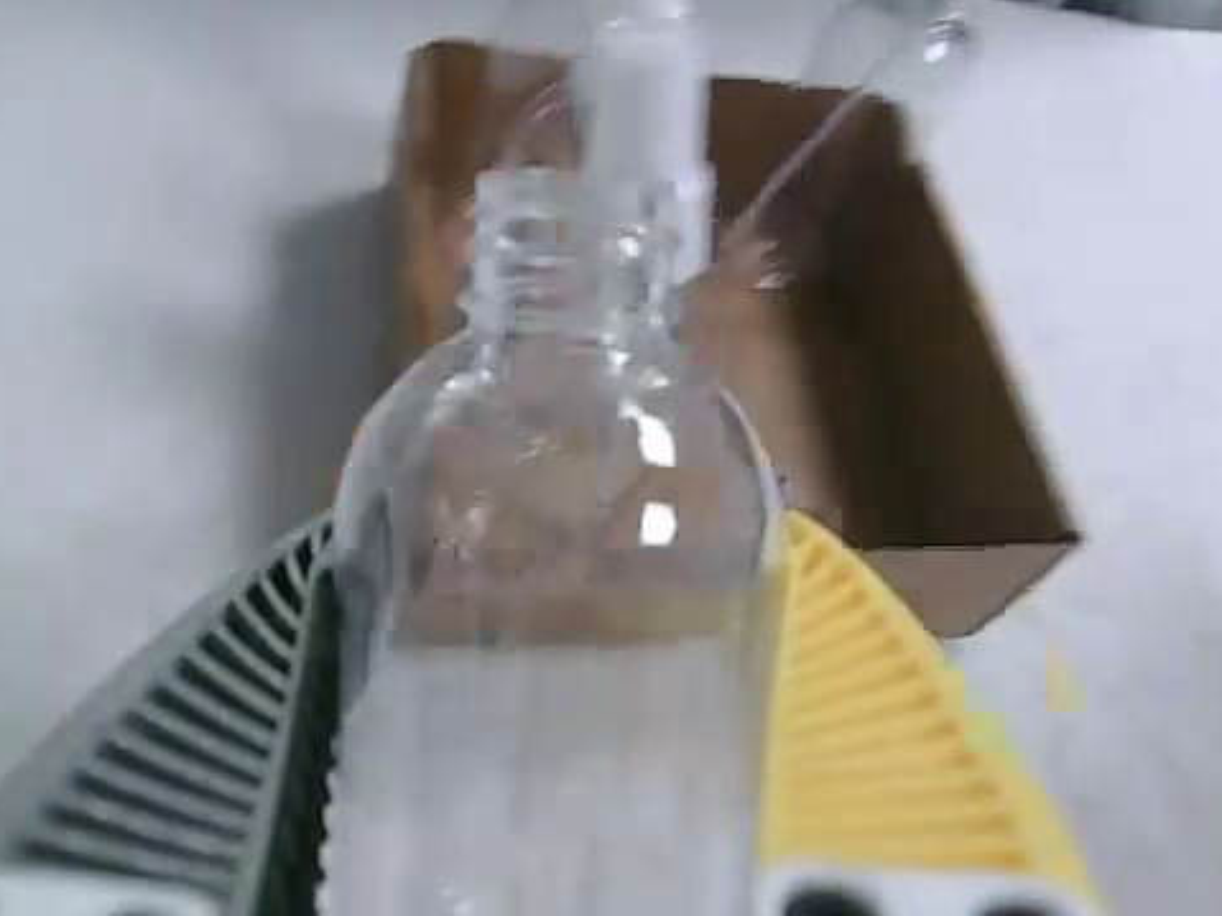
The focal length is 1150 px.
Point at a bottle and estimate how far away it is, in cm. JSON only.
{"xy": [557, 509], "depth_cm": 10.3}
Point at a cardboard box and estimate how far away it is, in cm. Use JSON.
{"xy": [863, 368], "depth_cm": 37.6}
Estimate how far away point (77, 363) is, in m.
0.318
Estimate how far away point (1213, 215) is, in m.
0.456
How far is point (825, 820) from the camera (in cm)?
8.4
